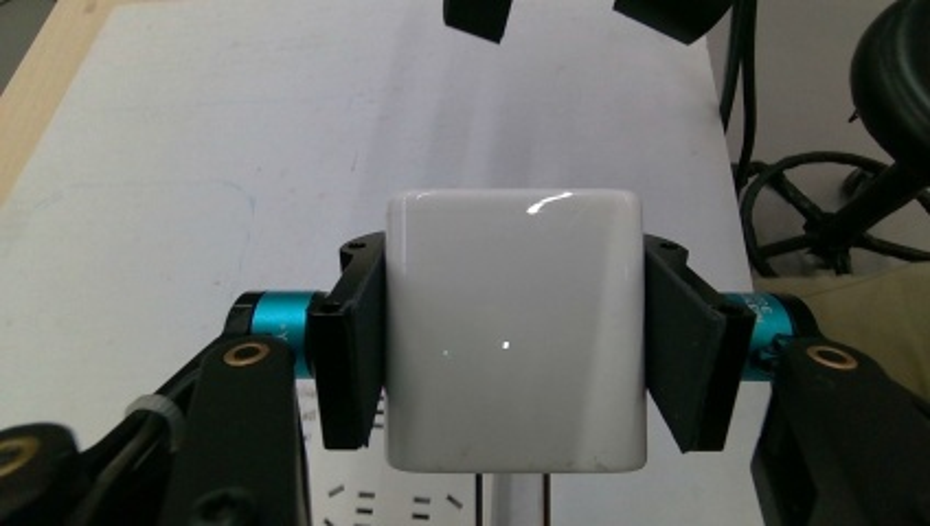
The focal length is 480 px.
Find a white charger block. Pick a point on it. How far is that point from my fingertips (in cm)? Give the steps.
Where the fingertips would meet: at (505, 294), depth ~ 11.4 cm
White charger block: at (518, 384), depth ~ 7.5 cm
Ahead = object depth - fingertip depth = 7.5 - 11.4 = -3.9 cm
Right of the fingertips ~ -0.1 cm
Down from the fingertips ~ 1.2 cm
Distance = sqrt(ahead**2 + right**2 + down**2) = sqrt((-3.9)**2 + (-0.1)**2 + 1.2**2) = 4.1 cm
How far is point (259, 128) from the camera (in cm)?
34.1
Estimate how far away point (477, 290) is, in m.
0.07
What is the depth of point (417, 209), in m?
0.08
